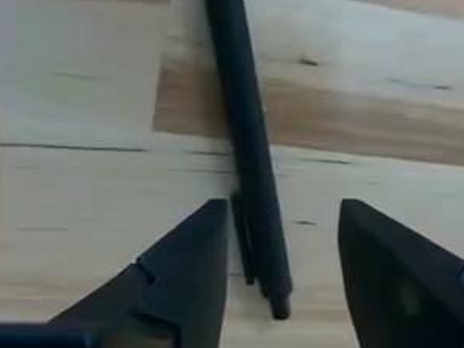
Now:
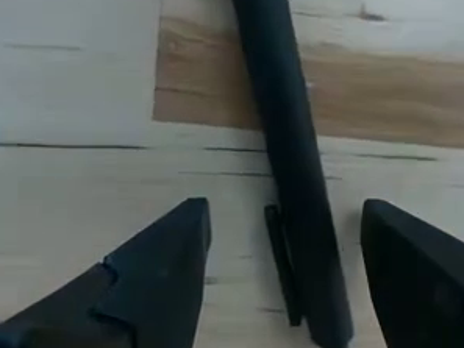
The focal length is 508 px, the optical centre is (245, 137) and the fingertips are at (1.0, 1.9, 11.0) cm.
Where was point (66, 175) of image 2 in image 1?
[85, 170]
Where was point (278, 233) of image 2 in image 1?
[241, 216]
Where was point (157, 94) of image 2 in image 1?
[156, 112]
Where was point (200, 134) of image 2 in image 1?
[185, 142]
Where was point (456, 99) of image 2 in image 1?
[364, 121]
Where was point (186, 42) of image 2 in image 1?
[178, 76]
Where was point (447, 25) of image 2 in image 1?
[358, 70]
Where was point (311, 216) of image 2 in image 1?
[265, 203]
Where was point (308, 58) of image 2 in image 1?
[264, 89]
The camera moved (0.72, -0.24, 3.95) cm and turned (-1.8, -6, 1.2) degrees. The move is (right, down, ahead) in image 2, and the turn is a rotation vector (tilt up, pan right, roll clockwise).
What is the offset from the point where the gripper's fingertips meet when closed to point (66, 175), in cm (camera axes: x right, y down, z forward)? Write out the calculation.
Match in image 1: (85, 170)
Lens distortion: small
Corrected for the turn = (85, 170) rotated by (1.8, 6, -1.2) degrees = (143, 156)
Parallax in x = 143 − 66 = 77 px
Pixels from centre = 143 − 245 = -102 px
Depth = (focal length × move right − pixels from centre × move ahead) ÷ parallax = (508 × 0.72 − (-102) × 3.95) ÷ 77 = (365.76 − (-402.9)) ÷ 77 = 768.66 ÷ 77 = 10.0 cm
Right of the camera = (x − centre x) × depth ÷ focal length = (66 − 245) × 10.0 ÷ 508 = -3.5 cm
Down from the camera = (y − centre y) × depth ÷ focal length = (175 − 137) × 10.0 ÷ 508 = 0.7 cm
Offset = (right, down, depth) − fingertips = (-3.5, 0.7, 10.0) − (1.0, 1.9, 11.0) = (-4.5, -1.2, -1.0) cm
Between the fingers? maybe
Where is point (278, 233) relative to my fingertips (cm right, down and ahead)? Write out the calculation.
Match in image 1: (241, 216)
Lens distortion: small
Corrected for the turn = (241, 216) rotated by (1.8, 6, -1.2) degrees = (296, 200)
Parallax in y = 200 − 233 = -33 px
Pixels from centre = 200 − 137 = 63 px
Depth = (focal length × move down − pixels from centre × move ahead) ÷ parallax = (508 × (-0.24) − 63 × 3.95) ÷ (-33) = (-121.92 − 248.85) ÷ (-33) = -370.77 ÷ (-33) = 11.2 cm
Right of the camera = (x − centre x) × depth ÷ focal length = (278 − 245) × 11.2 ÷ 508 = 0.7 cm
Down from the camera = (y − centre y) × depth ÷ focal length = (233 − 137) × 11.2 ÷ 508 = 2.1 cm
Offset = (right, down, depth) − fingertips = (0.7, 2.1, 11.2) − (1.0, 1.9, 11.0) = (-0.3, 0.2, 0.2) cm
Between the fingers? yes
